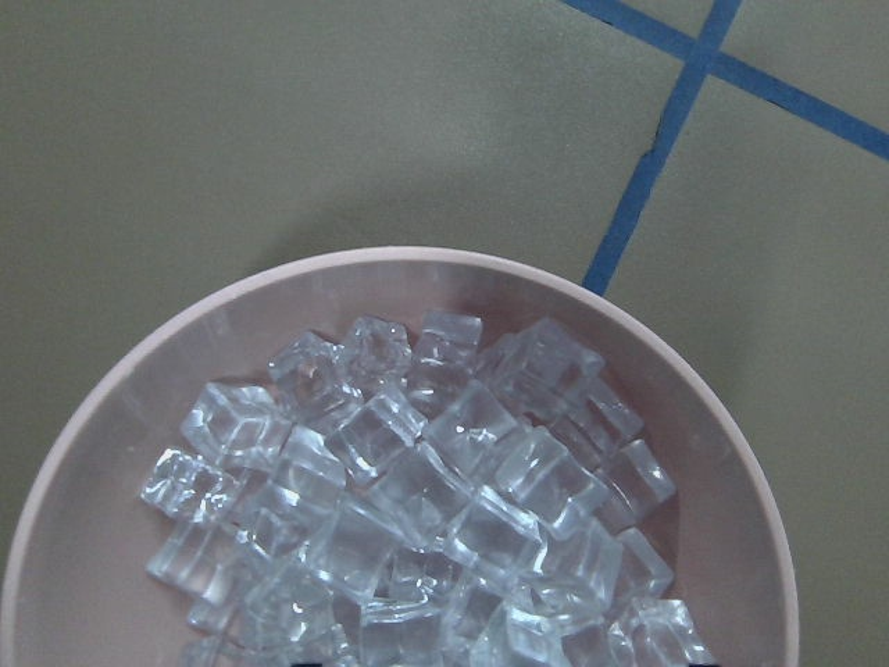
The ice at (x=236, y=427) is approximately 3.1 cm in width.
